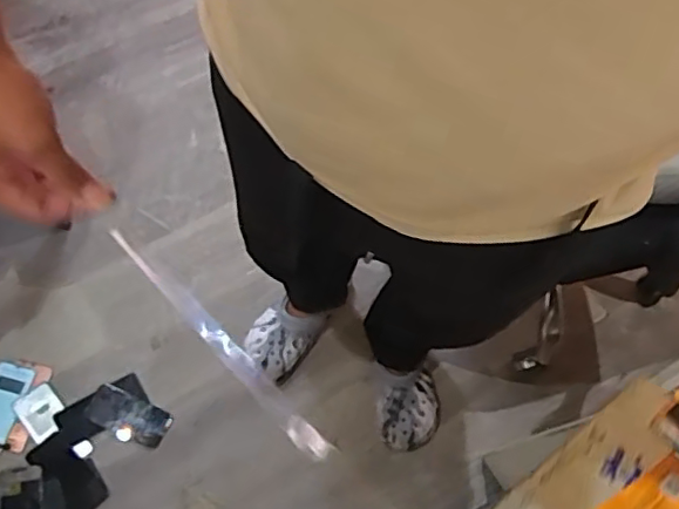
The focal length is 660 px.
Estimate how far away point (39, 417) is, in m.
1.225
